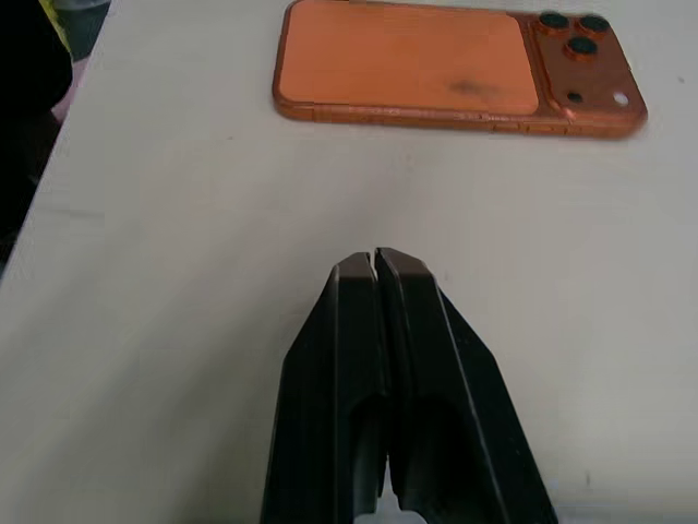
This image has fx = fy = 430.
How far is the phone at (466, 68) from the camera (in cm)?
15.9
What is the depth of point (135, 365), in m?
0.105
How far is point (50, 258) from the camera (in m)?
0.120
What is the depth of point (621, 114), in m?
0.149
